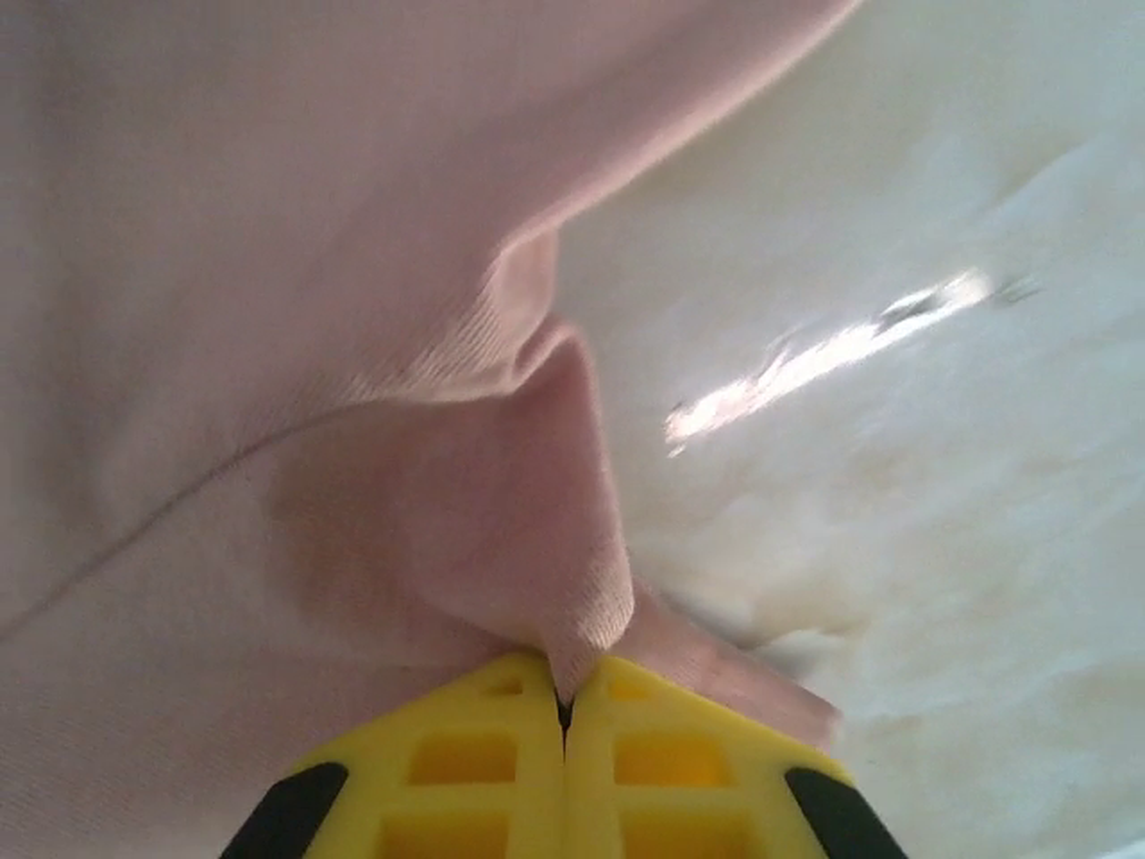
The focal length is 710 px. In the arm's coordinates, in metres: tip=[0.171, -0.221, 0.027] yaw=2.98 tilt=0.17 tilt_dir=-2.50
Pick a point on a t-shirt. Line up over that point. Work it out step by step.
T-shirt: at (271, 269)
Spot straight below the gripper: (553, 617)
Offset right in the image ~ -0.036 m
Offset up in the image ~ 0.054 m
Image right, in the arm's axes = (cos(yaw), sin(yaw)) = (cos(2.98), sin(2.98)) = (-0.987, 0.161)
Image up, in the arm's axes = (-sin(yaw), cos(yaw)) = (-0.161, -0.987)
Move = offset right * image right + offset up * image up = -0.036 * (-0.987, 0.161) + 0.054 * (-0.161, -0.987) = (0.027, -0.059) m
New position = tip + move = (0.171, -0.221) + (0.027, -0.059) = (0.198, -0.280) m
Distance to move = sqrt(0.027**2 + (-0.059)**2) = 0.065 m
Lined up to begin with (within 0.02 m)? 0.065 >= 0.02, so no
